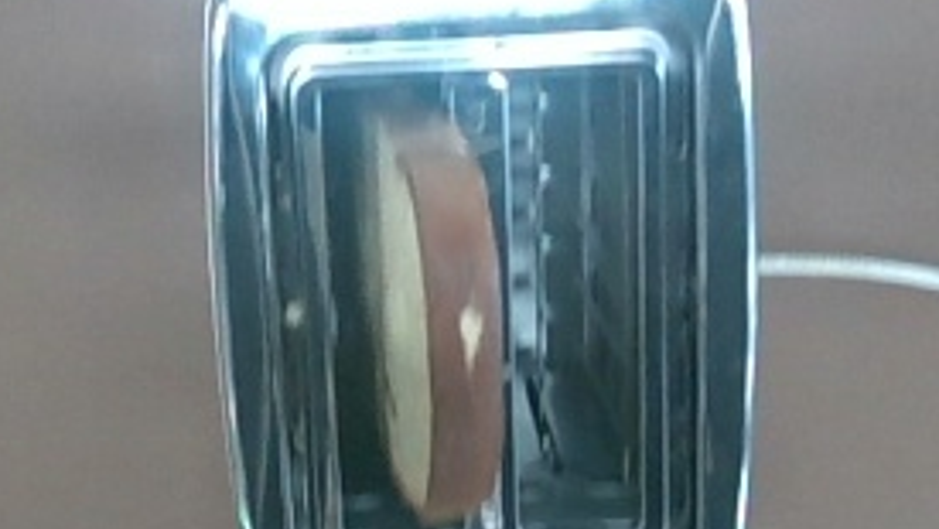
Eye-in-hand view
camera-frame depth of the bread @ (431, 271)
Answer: Roughly 324 mm from the viewpoint.
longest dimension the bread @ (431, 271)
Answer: It's about 109 mm long.
